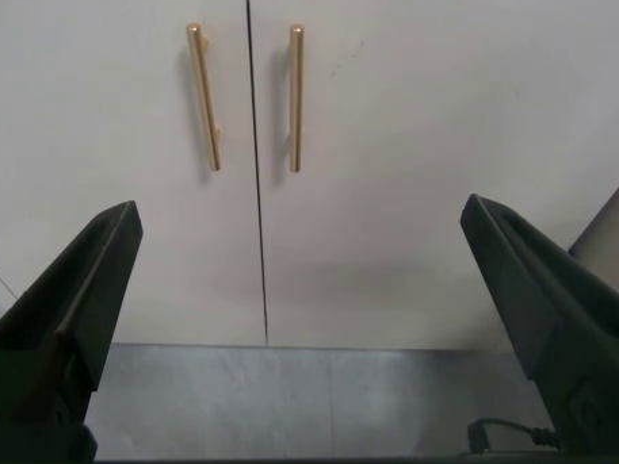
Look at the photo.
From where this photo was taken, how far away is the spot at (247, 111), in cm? 39.0 centimeters.
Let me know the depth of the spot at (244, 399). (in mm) 826 millimeters.
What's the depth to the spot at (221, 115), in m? 0.391 meters.
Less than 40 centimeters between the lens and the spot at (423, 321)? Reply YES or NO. NO.
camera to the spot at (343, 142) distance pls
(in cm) 42.4 centimeters.
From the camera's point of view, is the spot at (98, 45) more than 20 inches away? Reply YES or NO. NO.
